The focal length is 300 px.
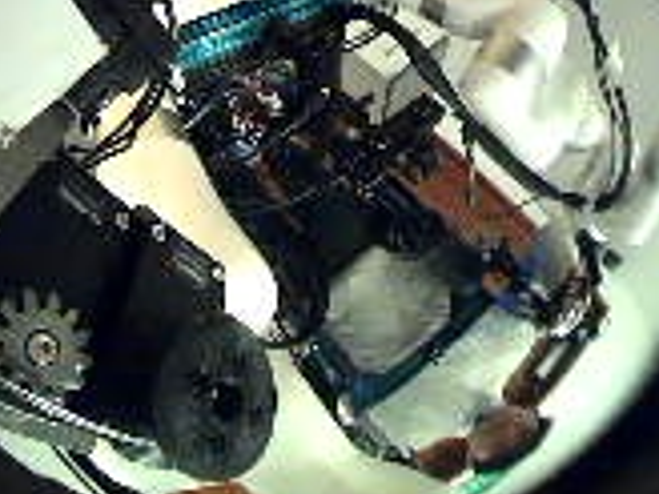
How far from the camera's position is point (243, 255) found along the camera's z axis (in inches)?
9.07

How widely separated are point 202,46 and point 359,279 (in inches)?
25.48

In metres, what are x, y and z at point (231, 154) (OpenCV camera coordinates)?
(-0.214, -0.192, 0.657)

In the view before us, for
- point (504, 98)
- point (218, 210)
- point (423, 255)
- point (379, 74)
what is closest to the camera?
point (218, 210)

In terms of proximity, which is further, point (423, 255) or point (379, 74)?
point (379, 74)

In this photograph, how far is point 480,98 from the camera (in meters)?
0.35

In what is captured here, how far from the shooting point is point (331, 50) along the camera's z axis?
1.615 feet

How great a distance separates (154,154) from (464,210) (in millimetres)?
1879

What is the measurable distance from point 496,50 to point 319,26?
11.18 inches

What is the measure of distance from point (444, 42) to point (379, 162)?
127.4cm

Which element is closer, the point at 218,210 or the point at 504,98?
the point at 218,210

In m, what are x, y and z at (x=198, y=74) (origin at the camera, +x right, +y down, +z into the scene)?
(-0.181, -0.226, 0.361)

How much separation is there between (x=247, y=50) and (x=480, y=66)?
0.33 meters

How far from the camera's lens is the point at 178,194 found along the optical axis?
0.21 meters

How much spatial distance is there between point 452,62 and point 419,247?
106.1cm

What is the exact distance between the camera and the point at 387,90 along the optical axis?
1206mm

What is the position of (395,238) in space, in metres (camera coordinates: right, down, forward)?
(0.149, -0.011, 0.778)

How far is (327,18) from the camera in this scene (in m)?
0.41

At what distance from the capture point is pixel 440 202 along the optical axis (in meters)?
1.87

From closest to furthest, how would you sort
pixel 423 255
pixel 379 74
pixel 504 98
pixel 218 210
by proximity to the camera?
pixel 218 210, pixel 504 98, pixel 423 255, pixel 379 74

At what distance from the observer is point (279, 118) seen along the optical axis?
678 mm

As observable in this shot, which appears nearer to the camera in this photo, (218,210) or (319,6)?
(218,210)

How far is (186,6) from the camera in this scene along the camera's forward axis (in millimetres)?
211
